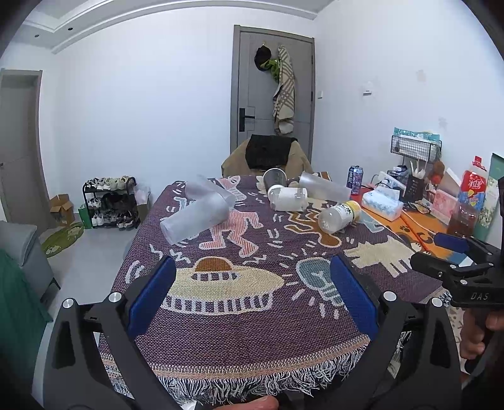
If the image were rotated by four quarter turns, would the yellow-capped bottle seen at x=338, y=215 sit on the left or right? right
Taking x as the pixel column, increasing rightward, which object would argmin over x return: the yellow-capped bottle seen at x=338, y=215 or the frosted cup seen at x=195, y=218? the frosted cup
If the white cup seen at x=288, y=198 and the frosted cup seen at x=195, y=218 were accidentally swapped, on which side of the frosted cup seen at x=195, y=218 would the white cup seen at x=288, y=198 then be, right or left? left
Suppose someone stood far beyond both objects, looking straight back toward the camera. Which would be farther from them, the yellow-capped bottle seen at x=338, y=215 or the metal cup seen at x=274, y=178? the yellow-capped bottle
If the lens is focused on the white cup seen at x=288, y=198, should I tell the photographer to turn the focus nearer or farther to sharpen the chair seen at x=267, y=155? farther
